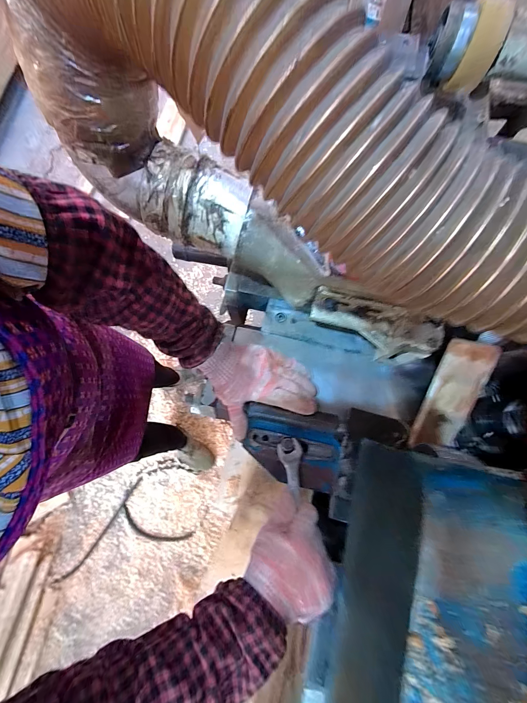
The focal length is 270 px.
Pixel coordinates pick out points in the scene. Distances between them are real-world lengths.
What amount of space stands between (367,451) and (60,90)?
0.49 metres

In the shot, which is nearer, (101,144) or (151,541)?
(101,144)

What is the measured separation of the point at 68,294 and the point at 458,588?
376mm

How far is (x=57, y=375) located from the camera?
8.96 inches

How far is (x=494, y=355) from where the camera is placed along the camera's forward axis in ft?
1.06

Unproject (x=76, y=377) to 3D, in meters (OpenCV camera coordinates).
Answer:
(-0.253, 0.035, 0.369)

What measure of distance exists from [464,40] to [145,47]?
652mm

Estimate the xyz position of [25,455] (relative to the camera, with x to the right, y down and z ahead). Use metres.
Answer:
(-0.160, 0.070, 0.183)

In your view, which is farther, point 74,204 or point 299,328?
point 299,328

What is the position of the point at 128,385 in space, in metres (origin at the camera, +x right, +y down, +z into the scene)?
(-0.310, 0.078, 0.628)

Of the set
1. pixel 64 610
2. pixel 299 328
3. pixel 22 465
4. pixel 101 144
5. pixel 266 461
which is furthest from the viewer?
pixel 64 610

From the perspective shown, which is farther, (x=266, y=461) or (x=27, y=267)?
(x=266, y=461)

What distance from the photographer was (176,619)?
0.29 metres

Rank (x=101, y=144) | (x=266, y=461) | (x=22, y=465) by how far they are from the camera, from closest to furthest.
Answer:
(x=22, y=465) < (x=101, y=144) < (x=266, y=461)

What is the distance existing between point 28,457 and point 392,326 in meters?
0.41

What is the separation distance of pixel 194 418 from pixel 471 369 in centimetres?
105.6

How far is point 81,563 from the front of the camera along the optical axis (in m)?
1.06

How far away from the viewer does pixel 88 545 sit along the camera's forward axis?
3.550 ft

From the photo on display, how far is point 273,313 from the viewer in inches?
18.13

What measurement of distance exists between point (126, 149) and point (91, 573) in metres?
1.42

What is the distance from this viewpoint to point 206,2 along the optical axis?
14.1cm

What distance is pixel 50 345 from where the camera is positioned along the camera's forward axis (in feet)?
0.72

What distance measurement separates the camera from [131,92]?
265mm
